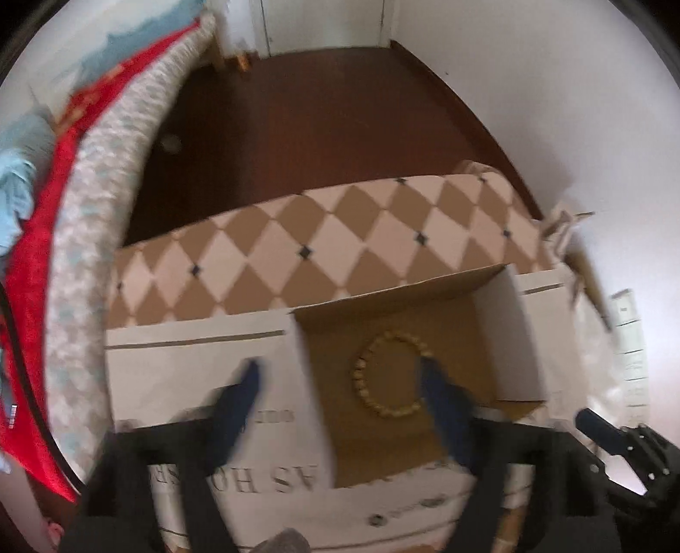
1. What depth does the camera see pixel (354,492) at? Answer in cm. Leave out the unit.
17.8
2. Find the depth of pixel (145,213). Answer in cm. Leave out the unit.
82.9
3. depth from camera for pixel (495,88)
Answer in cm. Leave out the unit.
75.3
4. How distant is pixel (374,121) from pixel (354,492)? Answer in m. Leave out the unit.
1.210
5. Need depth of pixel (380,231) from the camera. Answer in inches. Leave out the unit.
10.7
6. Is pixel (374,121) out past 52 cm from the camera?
yes
